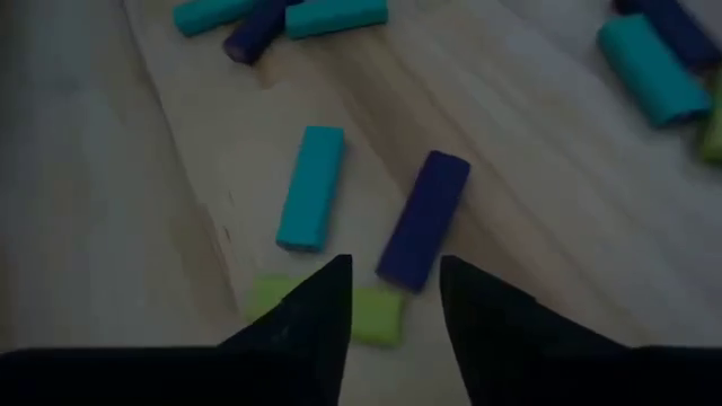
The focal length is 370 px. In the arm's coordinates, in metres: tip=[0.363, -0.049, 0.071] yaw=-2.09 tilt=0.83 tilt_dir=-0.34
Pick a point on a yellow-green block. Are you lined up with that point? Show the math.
Yellow-green block: pixel (378, 312)
Where the gripper would land, going straight down: (415, 314)
Gap right in the image ≈ -0.016 m
Gap up in the image ≈ -0.001 m
Image right, in the arm's axes = (cos(yaw), sin(yaw)) = (cos(-2.09), sin(-2.09)) = (-0.496, -0.868)
Image up, in the arm's axes = (-sin(yaw), cos(yaw)) = (0.868, -0.496)
Move = gap right × image right + gap up × image up = -0.016 × (-0.496, -0.868) + (-0.001) × (0.868, -0.496) = (0.007, 0.014) m
Target = tip + move = (0.363, -0.049) + (0.007, 0.014) = (0.370, -0.035) m
Length of the move = √(0.007² + 0.014²) = 0.016 m
Lined up (within 0.02 m)? 0.016 < 0.02, so yes
